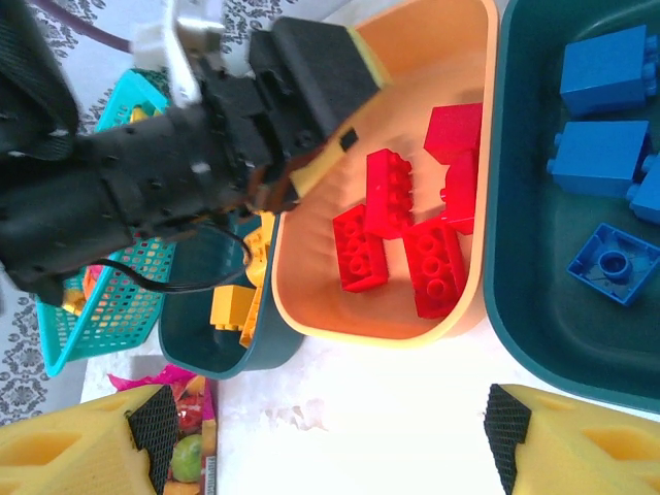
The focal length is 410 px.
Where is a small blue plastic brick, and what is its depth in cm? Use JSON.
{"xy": [615, 263], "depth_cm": 21.0}
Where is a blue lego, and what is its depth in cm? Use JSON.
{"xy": [599, 159], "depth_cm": 21.3}
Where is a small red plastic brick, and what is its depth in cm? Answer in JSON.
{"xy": [361, 252], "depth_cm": 31.7}
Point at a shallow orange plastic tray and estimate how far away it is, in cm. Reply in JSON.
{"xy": [436, 45], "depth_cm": 30.8}
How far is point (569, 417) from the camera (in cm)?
7.2
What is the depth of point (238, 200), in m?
0.206
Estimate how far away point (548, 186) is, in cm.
25.1
